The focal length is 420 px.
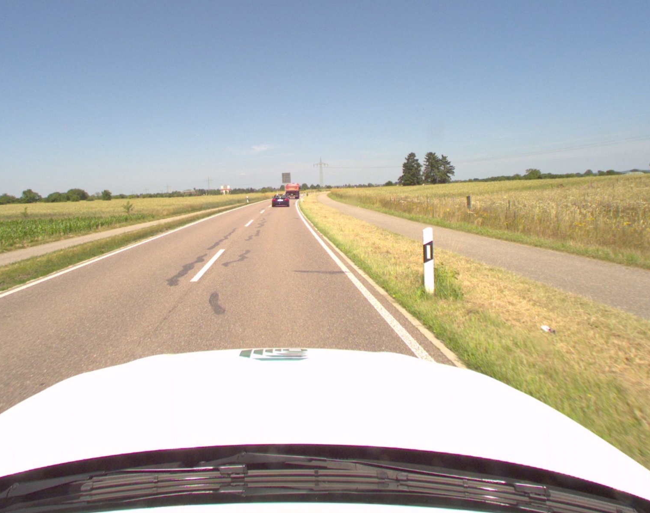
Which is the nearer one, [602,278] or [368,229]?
[602,278]

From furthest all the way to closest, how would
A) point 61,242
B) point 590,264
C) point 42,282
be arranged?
point 61,242
point 590,264
point 42,282

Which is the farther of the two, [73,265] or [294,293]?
[73,265]

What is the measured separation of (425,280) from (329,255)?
14.2ft

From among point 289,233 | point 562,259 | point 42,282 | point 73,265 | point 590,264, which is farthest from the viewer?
point 289,233

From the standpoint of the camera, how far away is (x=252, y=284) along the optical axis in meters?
7.00

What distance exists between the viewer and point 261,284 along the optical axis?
7.00m

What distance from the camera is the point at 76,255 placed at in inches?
385

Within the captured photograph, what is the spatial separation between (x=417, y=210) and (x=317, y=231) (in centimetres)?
1336

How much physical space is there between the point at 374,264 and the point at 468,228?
1069 cm

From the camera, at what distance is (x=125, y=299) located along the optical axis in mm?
5911

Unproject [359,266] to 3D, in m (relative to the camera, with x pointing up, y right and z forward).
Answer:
(-0.17, 0.63, 8.80)

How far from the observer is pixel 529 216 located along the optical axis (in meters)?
16.9

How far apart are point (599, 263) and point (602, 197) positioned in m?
17.3

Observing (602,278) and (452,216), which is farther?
(452,216)

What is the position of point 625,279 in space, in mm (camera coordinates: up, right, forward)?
(-343, 5512, 8837)

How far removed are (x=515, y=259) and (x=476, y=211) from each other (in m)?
11.0

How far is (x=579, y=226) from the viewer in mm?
14486

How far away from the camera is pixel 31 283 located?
6.88 m

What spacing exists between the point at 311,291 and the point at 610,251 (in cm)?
844

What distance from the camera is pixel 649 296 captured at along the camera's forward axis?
24.9 ft

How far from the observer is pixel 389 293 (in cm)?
660

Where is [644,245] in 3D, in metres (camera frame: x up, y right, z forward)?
(0.37, 7.72, 11.55)
